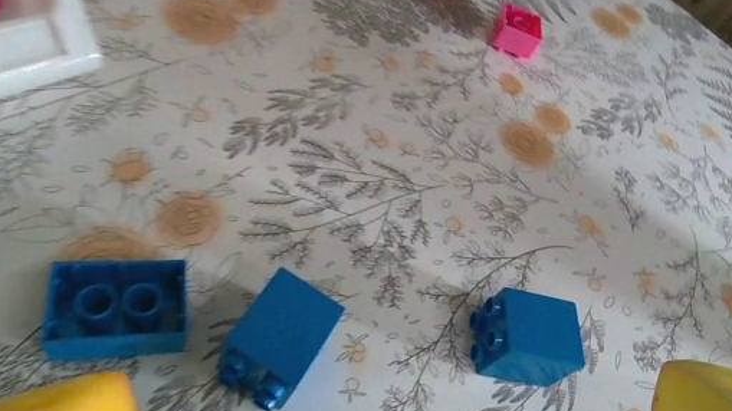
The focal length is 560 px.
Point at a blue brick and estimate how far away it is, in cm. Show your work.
Location: (108, 308)
Endpoints: (113, 262), (116, 356)
Span in pixels = √((116 − 113)² + (356 − 262)²) = 94 px
Real span ≈ 3.5 cm
Distance = focal length × real span / span in pixels = 560 × 3.5 / 94 = 20.9 cm
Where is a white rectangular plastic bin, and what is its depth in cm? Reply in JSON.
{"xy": [38, 42], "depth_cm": 24.0}
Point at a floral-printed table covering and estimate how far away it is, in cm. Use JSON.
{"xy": [299, 107], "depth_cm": 32.2}
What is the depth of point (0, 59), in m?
0.231
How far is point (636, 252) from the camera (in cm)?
34.7
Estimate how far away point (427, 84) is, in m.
0.373
